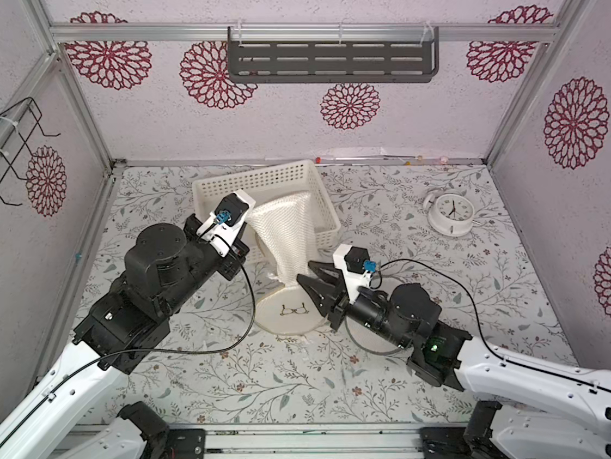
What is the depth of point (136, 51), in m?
1.001
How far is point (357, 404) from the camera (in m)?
0.810
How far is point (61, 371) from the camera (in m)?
0.441
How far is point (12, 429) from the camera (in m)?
0.411
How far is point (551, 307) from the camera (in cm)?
95.3
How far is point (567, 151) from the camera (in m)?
0.962
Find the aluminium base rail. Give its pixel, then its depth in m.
(471, 451), 0.662 m
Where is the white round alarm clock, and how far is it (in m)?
(450, 215), 1.058 m
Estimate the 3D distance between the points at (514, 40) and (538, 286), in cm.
60.4
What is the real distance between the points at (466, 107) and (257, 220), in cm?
83.9
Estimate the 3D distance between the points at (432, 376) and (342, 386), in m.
0.295
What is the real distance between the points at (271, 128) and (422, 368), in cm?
79.8
